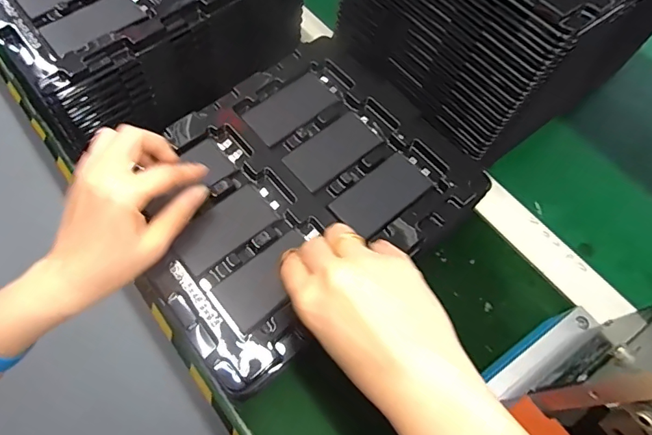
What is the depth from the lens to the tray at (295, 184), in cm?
40.1
